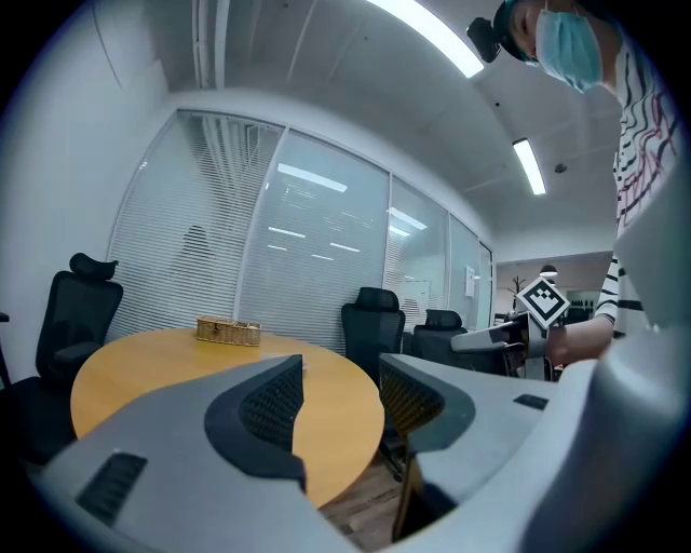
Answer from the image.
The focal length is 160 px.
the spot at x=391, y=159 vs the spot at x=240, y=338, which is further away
the spot at x=391, y=159
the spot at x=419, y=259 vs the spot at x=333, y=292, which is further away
the spot at x=419, y=259
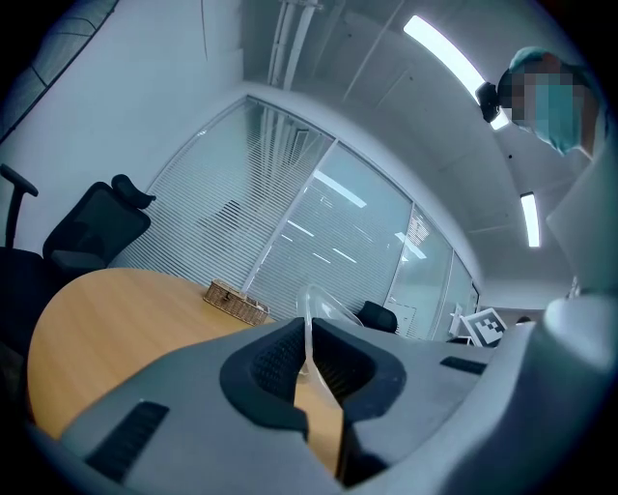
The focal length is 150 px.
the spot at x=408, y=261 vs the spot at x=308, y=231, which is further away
the spot at x=408, y=261
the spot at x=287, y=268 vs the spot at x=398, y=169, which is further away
the spot at x=398, y=169
